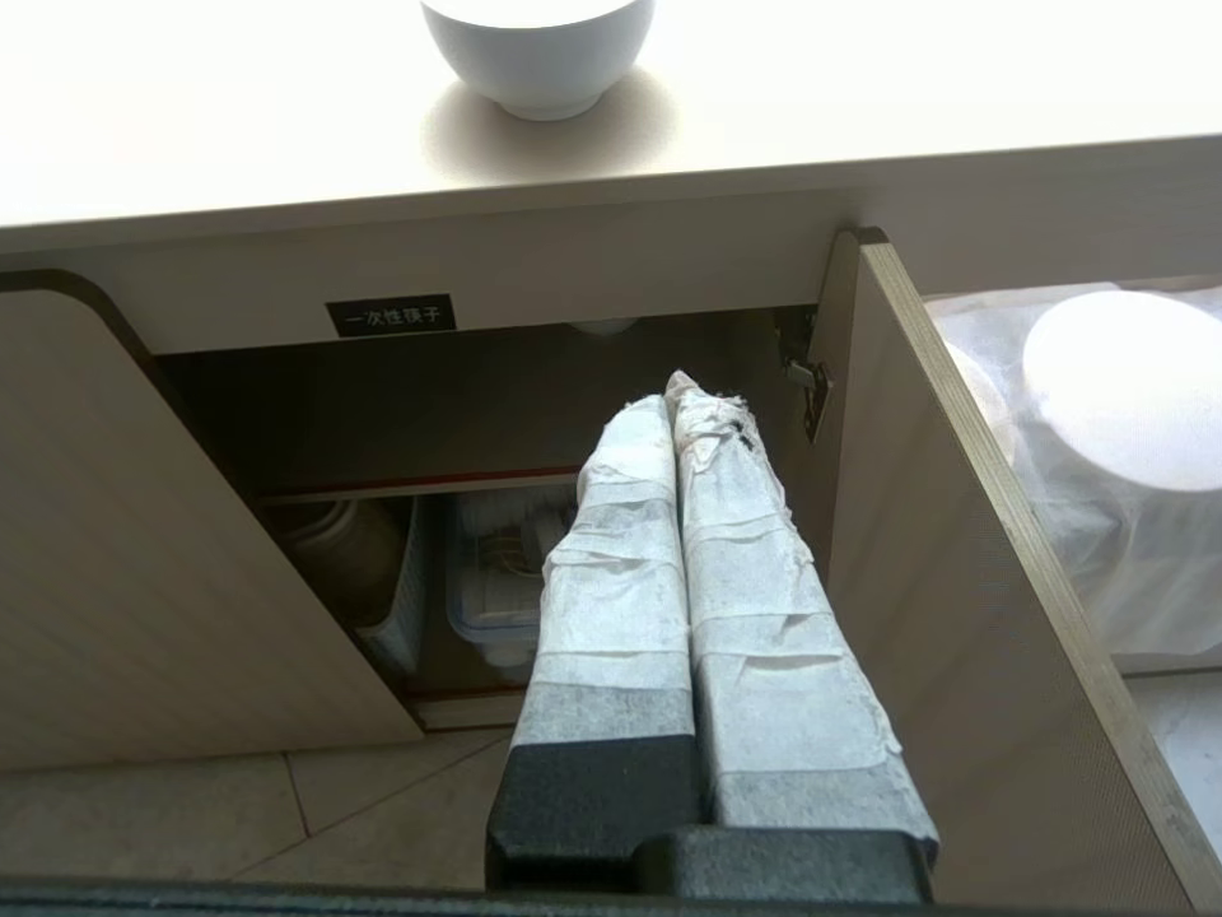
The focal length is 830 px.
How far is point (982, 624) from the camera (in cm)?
33.6
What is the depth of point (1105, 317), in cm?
87.1
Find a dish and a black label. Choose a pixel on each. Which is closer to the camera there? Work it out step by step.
Dish: pixel (540, 51), depth ≈ 33.9 cm
Black label: pixel (388, 315), depth ≈ 45.1 cm
Compare the depths: 33.9 < 45.1
Closer: dish
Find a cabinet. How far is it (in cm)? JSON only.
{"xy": [399, 422], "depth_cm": 82.6}
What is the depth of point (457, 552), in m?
0.94
